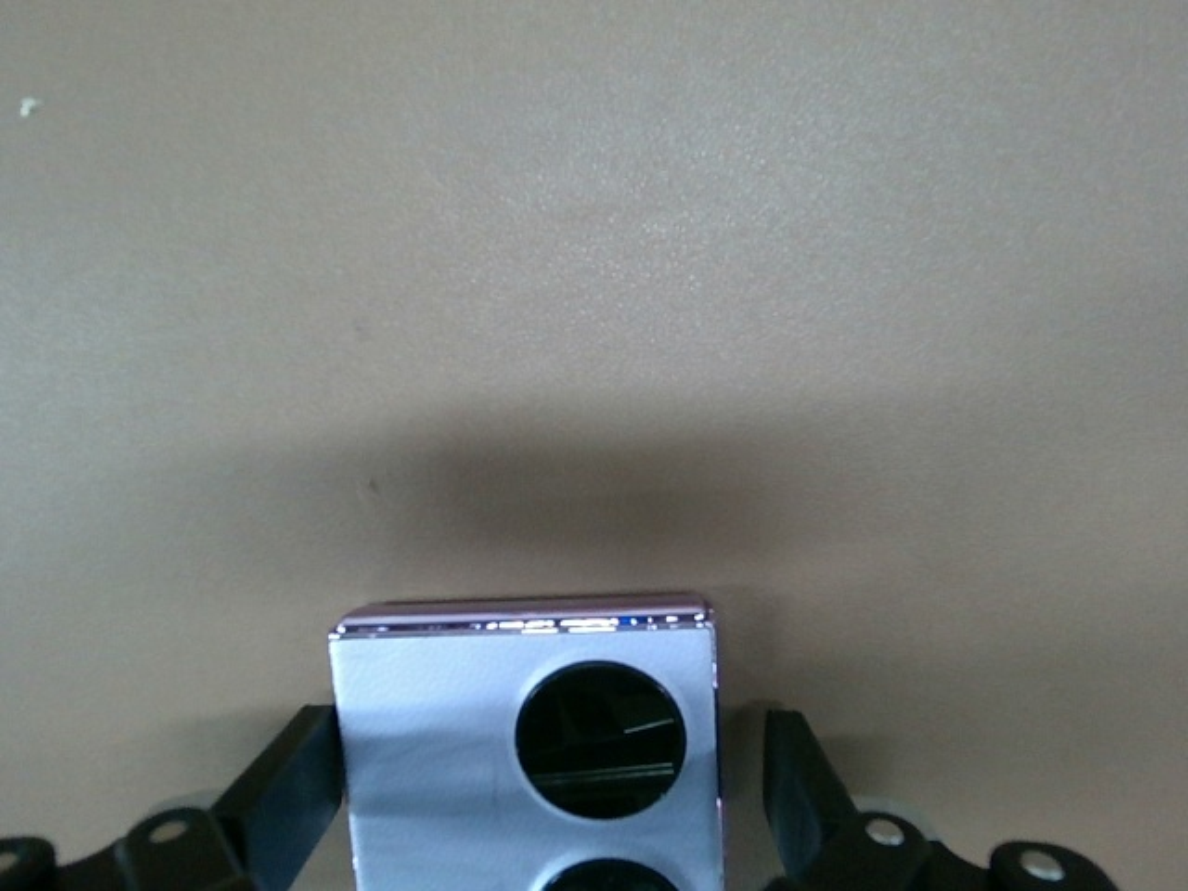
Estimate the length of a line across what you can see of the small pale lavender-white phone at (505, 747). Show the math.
Actual span ≈ 7.1 cm
Endpoints: (345, 754), (716, 740)
Span in the image = √((716 − 345)² + (754 − 740)²) = 371 px
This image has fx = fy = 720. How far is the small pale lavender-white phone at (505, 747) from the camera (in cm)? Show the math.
Depth = focal length × actual span ÷ span in the image = 720 × 7.1 ÷ 371 = 13.8 cm
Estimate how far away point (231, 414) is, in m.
0.14
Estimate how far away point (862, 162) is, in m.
0.13
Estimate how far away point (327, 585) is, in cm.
14.8
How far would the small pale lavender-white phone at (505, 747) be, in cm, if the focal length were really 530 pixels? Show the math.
Depth = focal length × actual span ÷ span in the image = 530 × 7.1 ÷ 371 = 10.1 cm
